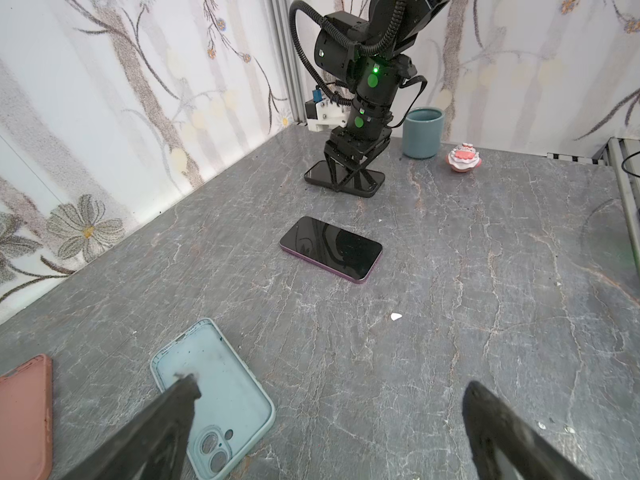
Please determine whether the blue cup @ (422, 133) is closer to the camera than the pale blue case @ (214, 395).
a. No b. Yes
a
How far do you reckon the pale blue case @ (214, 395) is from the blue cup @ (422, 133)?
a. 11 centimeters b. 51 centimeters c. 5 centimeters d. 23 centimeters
b
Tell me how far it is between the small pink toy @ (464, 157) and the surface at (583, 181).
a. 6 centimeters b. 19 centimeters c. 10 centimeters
b
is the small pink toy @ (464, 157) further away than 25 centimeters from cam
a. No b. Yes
b
